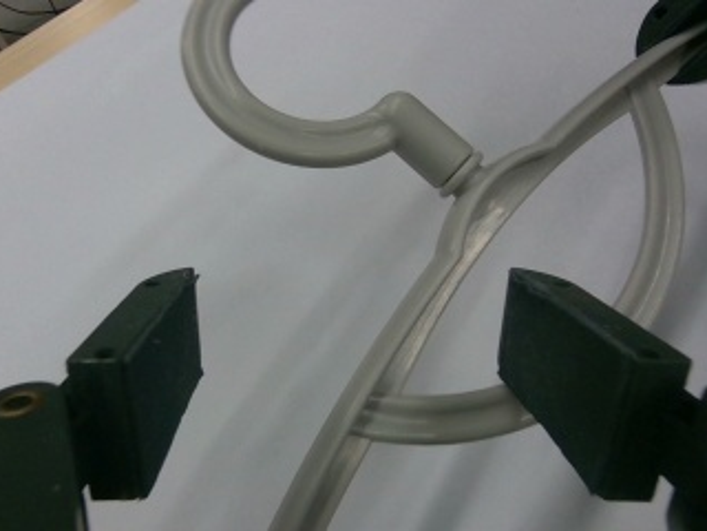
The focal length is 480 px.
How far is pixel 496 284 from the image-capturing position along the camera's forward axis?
8.40 inches

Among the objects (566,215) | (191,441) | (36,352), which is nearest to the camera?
(191,441)

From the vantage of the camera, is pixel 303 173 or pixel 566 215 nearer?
pixel 566 215

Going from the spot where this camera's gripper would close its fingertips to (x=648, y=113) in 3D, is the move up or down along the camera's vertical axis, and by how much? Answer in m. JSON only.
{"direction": "up", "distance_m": 0.051}

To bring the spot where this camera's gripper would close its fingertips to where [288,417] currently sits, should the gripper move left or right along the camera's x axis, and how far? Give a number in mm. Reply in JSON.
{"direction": "left", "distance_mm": 25}

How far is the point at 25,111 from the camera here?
0.301 metres

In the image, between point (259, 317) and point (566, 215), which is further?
point (566, 215)

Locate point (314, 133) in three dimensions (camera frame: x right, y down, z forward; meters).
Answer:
(-0.010, -0.033, 0.121)

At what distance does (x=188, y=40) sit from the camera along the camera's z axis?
0.126 metres

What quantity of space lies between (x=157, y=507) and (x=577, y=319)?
0.512 feet

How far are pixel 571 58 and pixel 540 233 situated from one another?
0.140 m

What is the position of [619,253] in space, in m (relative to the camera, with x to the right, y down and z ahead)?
(0.116, -0.005, 0.220)

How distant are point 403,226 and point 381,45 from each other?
0.155 metres

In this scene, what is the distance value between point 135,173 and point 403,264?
0.525 ft

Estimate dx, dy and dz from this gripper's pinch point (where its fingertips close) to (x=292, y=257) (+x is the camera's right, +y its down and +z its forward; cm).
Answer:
(-2.8, -1.1, 11.1)

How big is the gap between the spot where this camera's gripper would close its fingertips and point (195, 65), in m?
0.073

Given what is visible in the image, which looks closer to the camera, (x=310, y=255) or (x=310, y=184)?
(x=310, y=255)

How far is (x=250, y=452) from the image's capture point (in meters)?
0.175

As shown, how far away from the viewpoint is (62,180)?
262 mm

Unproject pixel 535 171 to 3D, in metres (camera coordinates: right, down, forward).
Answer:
(0.048, -0.025, 0.132)

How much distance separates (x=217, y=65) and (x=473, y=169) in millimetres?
72

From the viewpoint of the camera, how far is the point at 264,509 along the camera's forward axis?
165mm

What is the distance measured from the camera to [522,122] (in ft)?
0.889

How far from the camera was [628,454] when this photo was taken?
0.074 metres

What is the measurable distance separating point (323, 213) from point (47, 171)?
170 millimetres

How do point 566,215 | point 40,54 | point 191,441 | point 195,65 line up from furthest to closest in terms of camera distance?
point 40,54 → point 566,215 → point 191,441 → point 195,65

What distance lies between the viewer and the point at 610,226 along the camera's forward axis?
22.8 cm
